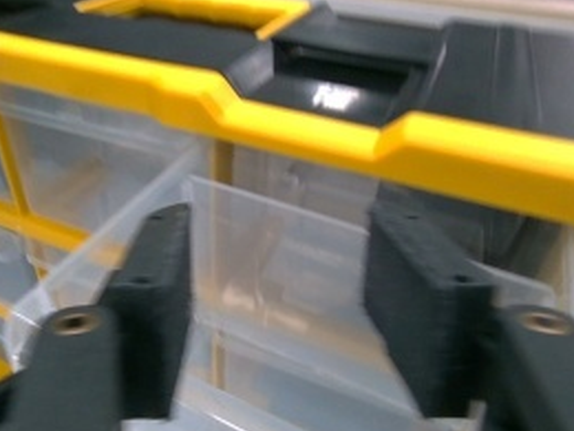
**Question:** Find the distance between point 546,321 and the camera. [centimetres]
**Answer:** 7.4 cm, roughly.

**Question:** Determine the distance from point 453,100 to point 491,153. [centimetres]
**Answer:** Approximately 3.3 cm.

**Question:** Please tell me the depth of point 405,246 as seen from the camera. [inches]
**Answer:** Somewhere near 3.5 in.

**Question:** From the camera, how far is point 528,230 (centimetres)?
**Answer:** Depth: 15.8 cm.

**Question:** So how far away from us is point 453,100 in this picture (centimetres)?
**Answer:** I'd say 16.4 cm.

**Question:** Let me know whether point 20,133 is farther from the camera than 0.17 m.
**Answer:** Yes.

